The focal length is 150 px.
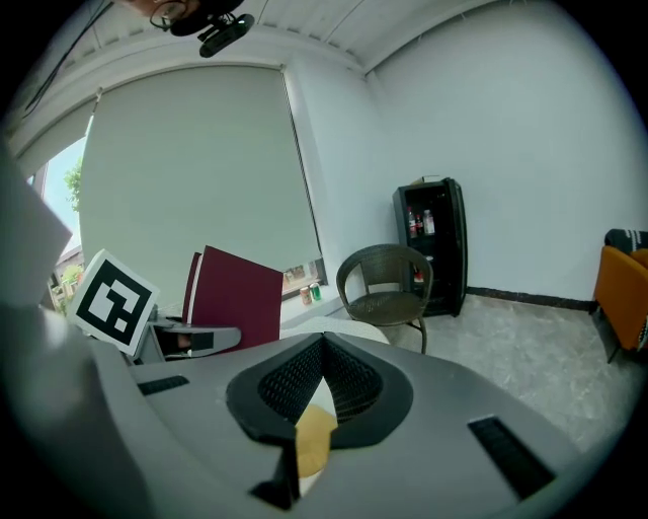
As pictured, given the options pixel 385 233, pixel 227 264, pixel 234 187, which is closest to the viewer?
pixel 227 264

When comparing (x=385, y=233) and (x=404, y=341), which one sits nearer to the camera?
(x=404, y=341)

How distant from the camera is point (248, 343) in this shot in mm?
192

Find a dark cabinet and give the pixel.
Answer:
[436,243]

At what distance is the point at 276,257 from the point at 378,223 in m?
0.88

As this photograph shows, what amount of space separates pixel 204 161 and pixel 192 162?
0.07 metres

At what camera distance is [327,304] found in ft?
3.33

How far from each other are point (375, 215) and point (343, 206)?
349 mm

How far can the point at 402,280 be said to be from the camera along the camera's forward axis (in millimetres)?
964

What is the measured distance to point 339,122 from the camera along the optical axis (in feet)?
3.35

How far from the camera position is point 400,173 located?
1.46 meters

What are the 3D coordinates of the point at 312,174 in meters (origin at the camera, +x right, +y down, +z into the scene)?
(-0.085, -0.617, 1.054)

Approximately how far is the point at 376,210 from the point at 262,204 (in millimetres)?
912

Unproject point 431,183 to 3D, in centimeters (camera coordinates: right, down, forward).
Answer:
(76.7, -52.4, 89.1)

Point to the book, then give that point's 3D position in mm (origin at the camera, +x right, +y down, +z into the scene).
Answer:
(235, 298), at (-123, 57, 192)

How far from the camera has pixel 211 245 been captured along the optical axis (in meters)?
0.81

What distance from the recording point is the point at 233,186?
862mm

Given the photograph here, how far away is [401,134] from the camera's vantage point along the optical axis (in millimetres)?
1275

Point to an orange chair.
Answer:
(623,279)

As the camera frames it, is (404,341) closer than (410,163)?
Yes
